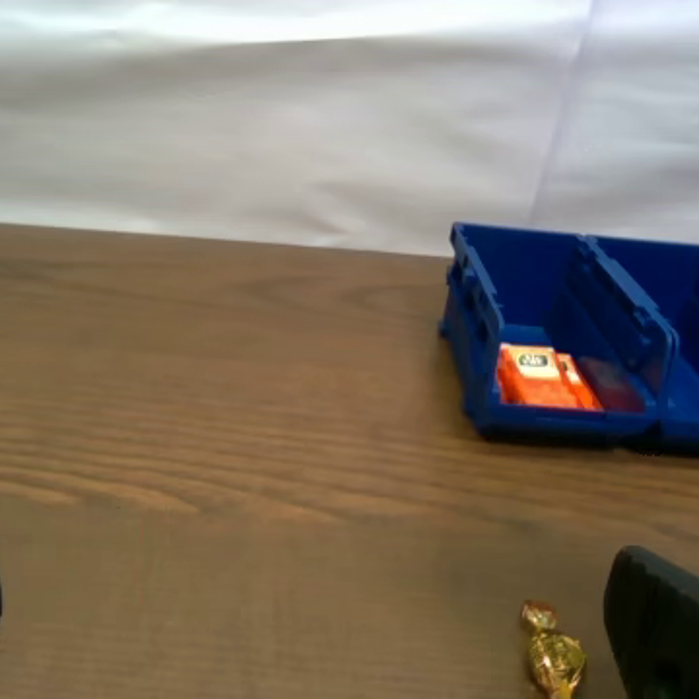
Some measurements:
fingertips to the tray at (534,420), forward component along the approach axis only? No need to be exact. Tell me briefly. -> The tray: 246 mm.
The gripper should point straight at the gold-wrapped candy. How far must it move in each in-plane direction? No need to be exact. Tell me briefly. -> Go 98 mm right and 146 mm down.
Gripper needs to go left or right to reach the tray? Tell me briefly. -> The answer is right.
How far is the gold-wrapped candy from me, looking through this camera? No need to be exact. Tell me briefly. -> 252 mm from the camera.
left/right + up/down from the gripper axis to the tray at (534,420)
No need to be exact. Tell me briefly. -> It's 126 mm right and 124 mm down.
